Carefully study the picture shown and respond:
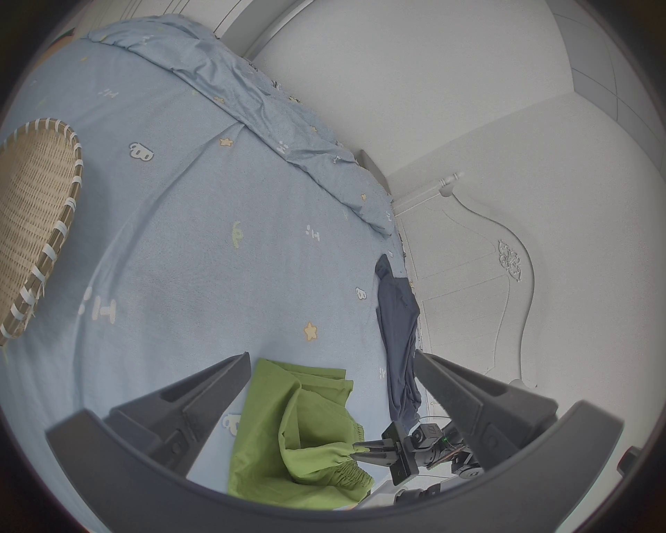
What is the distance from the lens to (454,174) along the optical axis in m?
1.060

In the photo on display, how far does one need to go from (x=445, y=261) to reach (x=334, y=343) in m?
0.854

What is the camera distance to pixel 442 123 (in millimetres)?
1112

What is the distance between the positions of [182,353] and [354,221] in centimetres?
65.3

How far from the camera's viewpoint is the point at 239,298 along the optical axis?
25.8cm

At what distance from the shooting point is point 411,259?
42.48 inches

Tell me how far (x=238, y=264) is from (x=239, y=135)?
35.2 centimetres

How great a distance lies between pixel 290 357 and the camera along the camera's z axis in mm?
288

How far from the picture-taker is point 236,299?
25.3cm

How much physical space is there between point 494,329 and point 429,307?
0.353 meters

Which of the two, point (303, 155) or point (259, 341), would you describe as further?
point (303, 155)

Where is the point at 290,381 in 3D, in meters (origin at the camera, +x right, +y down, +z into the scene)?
(-0.059, 0.162, 0.225)

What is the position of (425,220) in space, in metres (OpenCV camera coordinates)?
(0.619, -0.313, 1.103)

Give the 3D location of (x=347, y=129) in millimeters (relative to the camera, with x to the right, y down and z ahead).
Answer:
(123, -1123, 1256)

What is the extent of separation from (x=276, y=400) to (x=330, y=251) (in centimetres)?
36.9

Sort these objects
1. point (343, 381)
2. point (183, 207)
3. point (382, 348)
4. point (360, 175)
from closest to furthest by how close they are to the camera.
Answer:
point (183, 207)
point (343, 381)
point (382, 348)
point (360, 175)

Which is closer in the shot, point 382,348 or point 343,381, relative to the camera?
point 343,381

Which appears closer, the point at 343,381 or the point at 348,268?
the point at 343,381

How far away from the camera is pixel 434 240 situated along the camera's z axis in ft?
3.304

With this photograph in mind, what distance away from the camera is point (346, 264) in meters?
0.531

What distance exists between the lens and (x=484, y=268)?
75.0cm

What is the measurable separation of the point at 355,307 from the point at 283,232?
0.274 meters

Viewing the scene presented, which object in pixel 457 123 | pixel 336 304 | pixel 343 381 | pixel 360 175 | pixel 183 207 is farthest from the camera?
pixel 457 123
